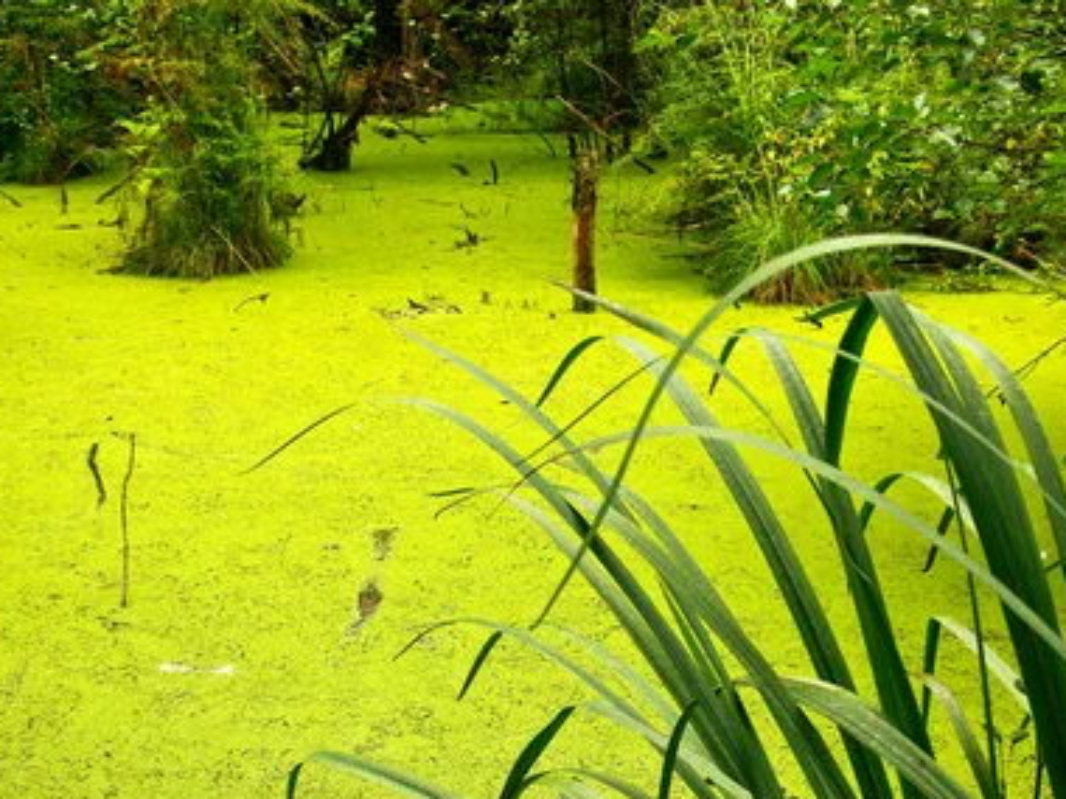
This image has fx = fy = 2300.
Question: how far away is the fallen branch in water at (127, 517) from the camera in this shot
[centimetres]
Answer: 488.5

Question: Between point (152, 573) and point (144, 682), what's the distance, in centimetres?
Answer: 43.7

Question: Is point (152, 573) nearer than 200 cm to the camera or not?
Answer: no

